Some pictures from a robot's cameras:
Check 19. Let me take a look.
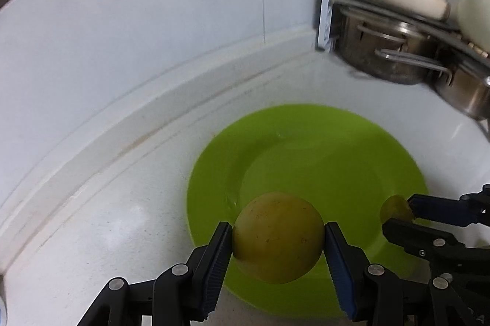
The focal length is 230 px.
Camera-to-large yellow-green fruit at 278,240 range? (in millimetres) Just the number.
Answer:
98
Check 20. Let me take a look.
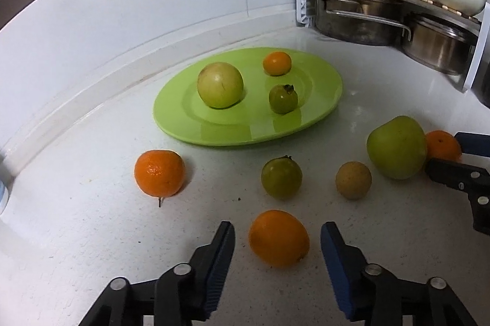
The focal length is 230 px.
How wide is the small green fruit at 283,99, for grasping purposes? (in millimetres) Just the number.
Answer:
28
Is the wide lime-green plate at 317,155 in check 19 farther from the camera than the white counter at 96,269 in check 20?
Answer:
Yep
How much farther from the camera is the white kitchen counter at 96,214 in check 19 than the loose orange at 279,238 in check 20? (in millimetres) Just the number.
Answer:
69
